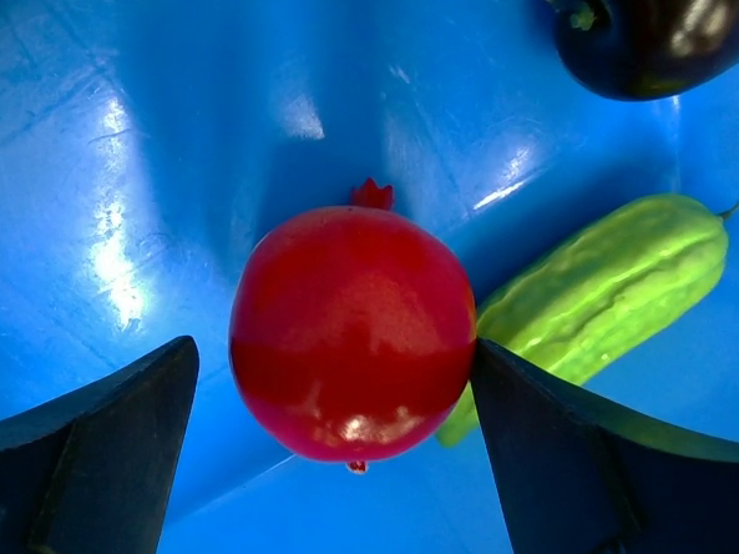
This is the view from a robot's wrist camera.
Sideways move to line up with the green cucumber, please. For the green cucumber: 91 mm right.
How far should I advance the hand so its fingertips are level with the green cucumber? Approximately 25 mm.
